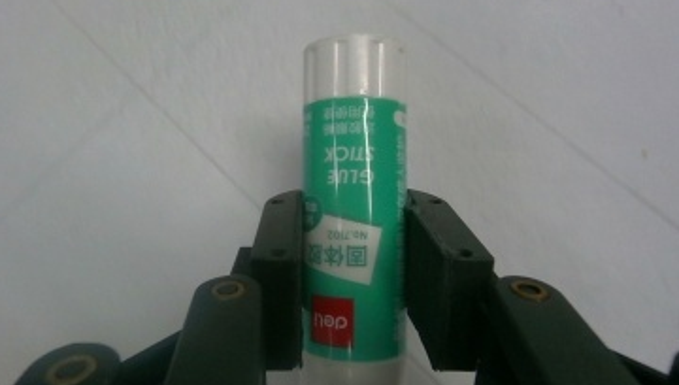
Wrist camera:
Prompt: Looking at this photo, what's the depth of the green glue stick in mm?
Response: approximately 77 millimetres

